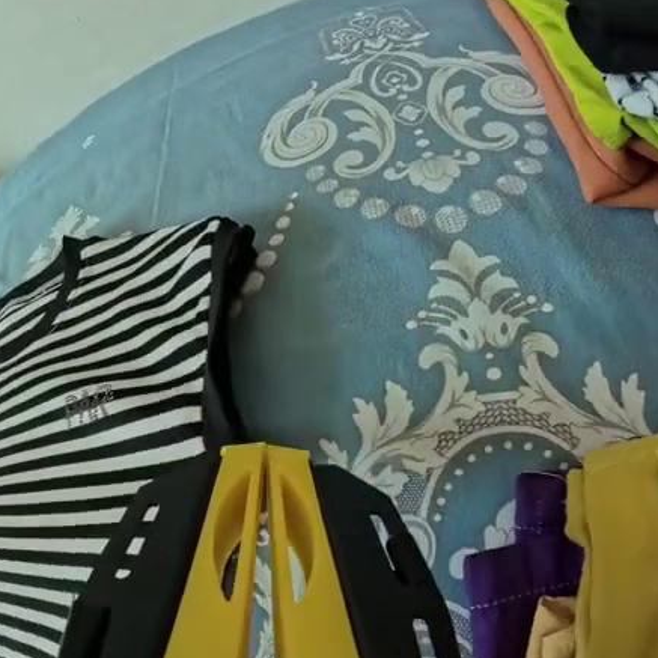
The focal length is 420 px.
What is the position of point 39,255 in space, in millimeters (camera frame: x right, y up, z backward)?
(-367, 121, -480)

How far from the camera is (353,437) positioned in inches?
8.93

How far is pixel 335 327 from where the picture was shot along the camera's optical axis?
26.7 centimetres

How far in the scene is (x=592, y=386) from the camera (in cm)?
20.0

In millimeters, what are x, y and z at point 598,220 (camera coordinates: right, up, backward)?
(169, 78, -245)

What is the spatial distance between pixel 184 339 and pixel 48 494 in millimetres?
185

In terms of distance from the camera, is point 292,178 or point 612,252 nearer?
point 612,252

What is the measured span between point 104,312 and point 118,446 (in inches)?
5.73

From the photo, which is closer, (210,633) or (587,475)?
(210,633)

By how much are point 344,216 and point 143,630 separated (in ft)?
0.960

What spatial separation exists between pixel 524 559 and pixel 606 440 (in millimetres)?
77

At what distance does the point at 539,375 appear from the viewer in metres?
0.212

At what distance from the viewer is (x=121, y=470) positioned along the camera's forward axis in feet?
0.887

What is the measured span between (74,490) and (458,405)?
0.959 ft

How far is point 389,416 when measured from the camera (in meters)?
0.226

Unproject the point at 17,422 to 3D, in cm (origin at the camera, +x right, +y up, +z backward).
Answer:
(-31.8, -7.6, -34.9)

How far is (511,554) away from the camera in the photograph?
0.154 metres

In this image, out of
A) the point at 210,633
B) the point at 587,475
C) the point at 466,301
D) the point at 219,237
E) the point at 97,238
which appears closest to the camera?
the point at 210,633

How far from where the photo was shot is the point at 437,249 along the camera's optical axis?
10.67 inches

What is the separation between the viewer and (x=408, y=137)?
332 millimetres

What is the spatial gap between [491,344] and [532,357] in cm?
2.3

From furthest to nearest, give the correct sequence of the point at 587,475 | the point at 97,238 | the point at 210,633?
1. the point at 97,238
2. the point at 587,475
3. the point at 210,633

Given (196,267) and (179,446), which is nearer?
(179,446)
